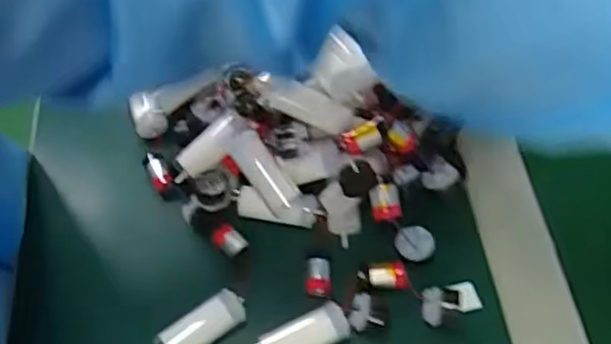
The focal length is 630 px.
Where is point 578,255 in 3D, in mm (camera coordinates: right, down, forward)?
(218, 66, 532)

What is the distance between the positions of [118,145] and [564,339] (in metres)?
0.33

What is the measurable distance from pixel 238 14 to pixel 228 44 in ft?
0.05

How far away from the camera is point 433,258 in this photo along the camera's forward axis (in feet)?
1.28

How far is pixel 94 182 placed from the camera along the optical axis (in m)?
0.46

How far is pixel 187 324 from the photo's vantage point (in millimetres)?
364

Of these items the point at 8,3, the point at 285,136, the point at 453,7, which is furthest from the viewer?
the point at 285,136

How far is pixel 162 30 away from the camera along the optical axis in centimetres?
21.0

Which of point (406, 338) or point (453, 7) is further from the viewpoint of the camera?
point (406, 338)

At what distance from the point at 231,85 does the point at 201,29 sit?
0.17 meters

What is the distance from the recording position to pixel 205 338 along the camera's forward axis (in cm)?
36.4

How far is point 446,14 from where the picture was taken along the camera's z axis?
21.4 cm

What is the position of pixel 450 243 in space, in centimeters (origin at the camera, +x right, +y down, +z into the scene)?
(8.6, 4.3, 39.1)

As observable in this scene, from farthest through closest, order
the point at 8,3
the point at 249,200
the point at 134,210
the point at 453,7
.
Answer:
the point at 134,210
the point at 249,200
the point at 453,7
the point at 8,3

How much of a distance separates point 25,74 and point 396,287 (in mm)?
241

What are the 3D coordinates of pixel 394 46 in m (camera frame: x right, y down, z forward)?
(0.033, -0.047, 0.240)

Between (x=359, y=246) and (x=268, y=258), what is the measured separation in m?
0.06

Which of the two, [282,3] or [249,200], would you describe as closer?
[282,3]

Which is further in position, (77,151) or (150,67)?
(77,151)

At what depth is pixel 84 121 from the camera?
1.406ft

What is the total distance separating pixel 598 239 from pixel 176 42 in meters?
0.42

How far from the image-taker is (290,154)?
37.4 centimetres

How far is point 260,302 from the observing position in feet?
1.25
